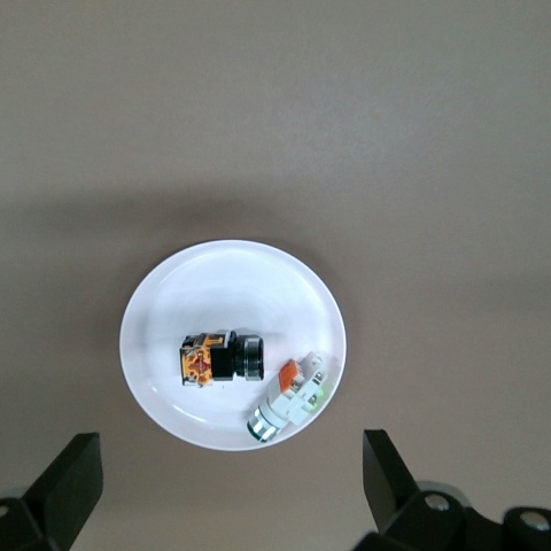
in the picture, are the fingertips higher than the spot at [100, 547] yes
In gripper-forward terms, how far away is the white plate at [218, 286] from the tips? 20.8 cm
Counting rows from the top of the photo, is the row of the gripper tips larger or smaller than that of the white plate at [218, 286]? larger
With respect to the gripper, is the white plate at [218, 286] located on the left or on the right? left
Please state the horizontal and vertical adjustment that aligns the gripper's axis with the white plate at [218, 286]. left 2.2 cm, up 2.8 cm
